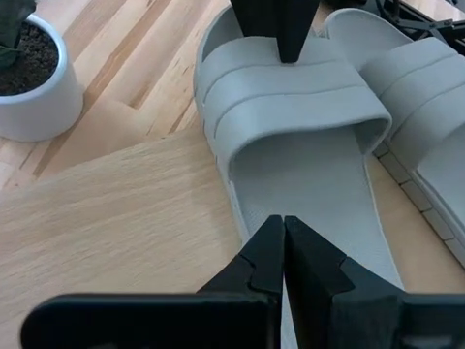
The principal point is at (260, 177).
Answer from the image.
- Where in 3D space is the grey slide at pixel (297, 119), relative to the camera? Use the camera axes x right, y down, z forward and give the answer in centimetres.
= 1.9, -2.8, 15.4
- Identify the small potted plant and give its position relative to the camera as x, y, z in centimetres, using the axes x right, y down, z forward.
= -20.3, -7.7, 25.5
